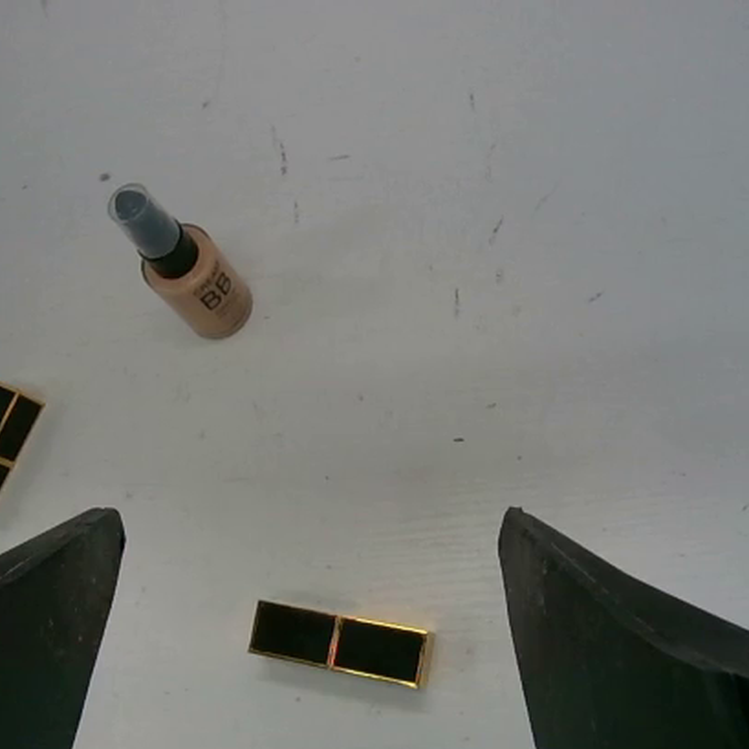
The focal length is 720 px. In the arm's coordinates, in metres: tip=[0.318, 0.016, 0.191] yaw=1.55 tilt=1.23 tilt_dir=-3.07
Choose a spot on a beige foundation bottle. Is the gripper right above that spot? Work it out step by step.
Beige foundation bottle: pixel (189, 273)
Where the gripper would land: (426, 618)
Offset right in the picture ≈ -0.093 m
Offset up in the picture ≈ 0.148 m
Picture right, in the arm's axes = (cos(yaw), sin(yaw)) = (cos(1.55), sin(1.55)) = (0.021, 1.000)
Picture up, in the arm's axes = (-sin(yaw), cos(yaw)) = (-1.000, 0.021)
Move = offset right * picture right + offset up * picture up = -0.093 * (0.021, 1.000) + 0.148 * (-1.000, 0.021) = (-0.150, -0.090) m
New position = tip + move = (0.318, 0.016) + (-0.150, -0.090) = (0.168, -0.074) m
Length of the move = sqrt((-0.150)^2 + (-0.090)^2) = 0.175 m
Lined up (within 0.02 m)? 0.175 >= 0.02, so no
